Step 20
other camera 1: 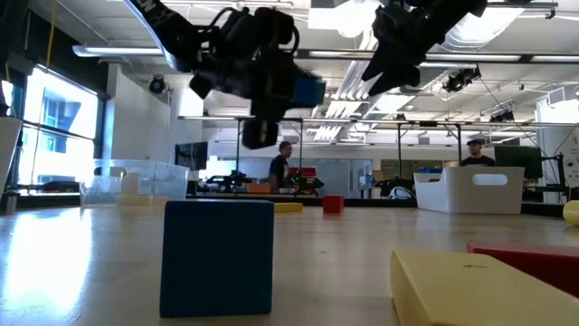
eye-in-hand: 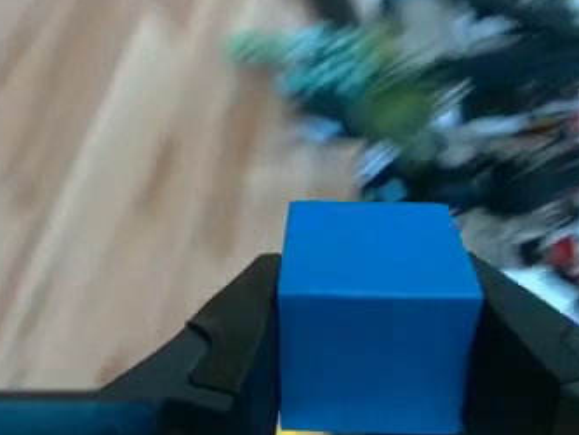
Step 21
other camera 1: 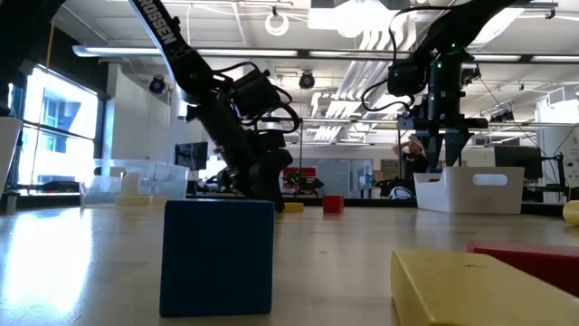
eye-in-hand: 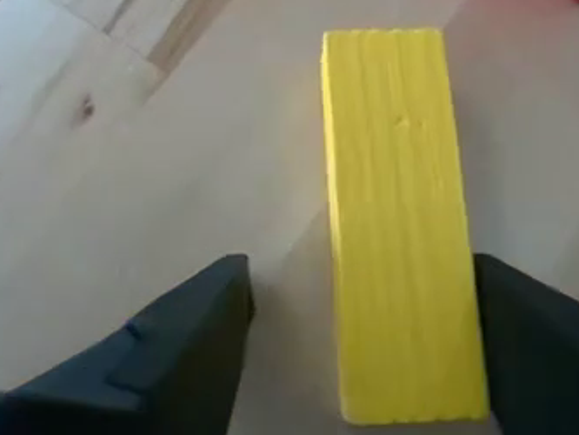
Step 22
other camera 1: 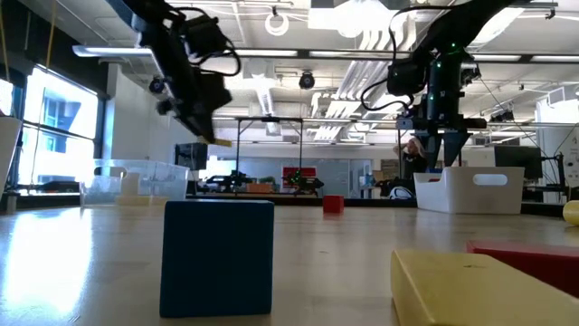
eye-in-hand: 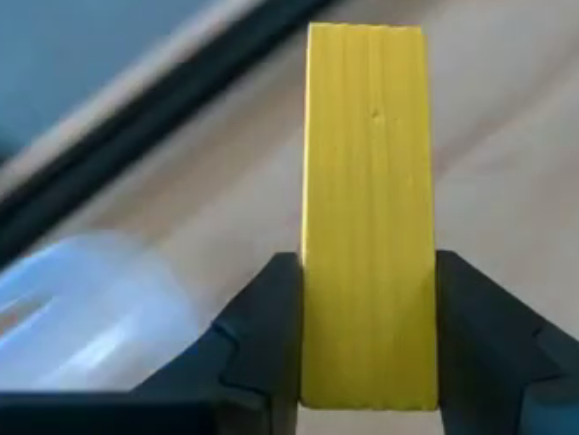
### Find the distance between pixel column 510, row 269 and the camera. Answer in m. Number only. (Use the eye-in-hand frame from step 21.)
0.098

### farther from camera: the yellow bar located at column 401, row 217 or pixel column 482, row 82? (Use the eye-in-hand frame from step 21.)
pixel column 482, row 82

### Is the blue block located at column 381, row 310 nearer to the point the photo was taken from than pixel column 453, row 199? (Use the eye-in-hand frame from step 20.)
yes

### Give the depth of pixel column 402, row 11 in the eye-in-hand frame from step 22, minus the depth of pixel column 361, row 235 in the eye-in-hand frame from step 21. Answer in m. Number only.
0.175

